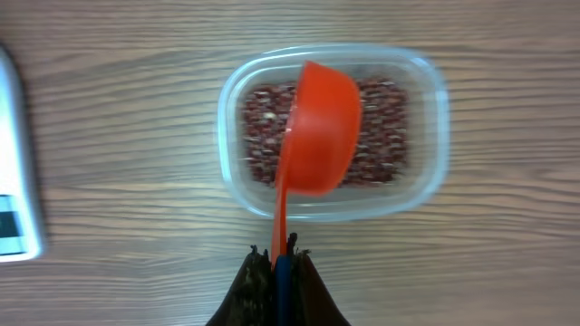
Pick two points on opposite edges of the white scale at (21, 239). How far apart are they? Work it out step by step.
Actual size ≈ 15.1 cm
Edges: (21, 90), (21, 260)
Size in pixels = 260 - 90 = 170 px
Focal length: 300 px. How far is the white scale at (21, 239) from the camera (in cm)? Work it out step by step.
Distance from the camera = focal length * actual size / size in pixels = 300 * 15.1 / 170 = 26.6 cm
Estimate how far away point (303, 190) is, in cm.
15.0
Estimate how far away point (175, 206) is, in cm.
27.5
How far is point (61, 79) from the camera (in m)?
0.261
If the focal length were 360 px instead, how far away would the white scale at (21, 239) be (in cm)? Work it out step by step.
Distance from the camera = focal length * actual size / size in pixels = 360 * 15.1 / 170 = 32.0 cm
